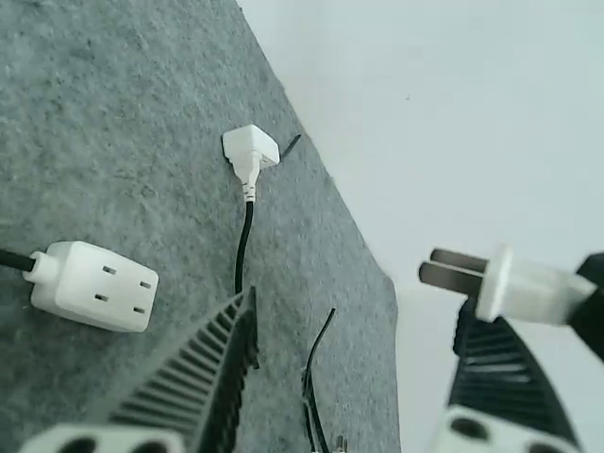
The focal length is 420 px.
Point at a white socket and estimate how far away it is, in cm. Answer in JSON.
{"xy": [90, 288], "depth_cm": 17.0}
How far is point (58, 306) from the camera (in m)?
0.16
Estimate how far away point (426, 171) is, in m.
0.56
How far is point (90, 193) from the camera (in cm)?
20.0
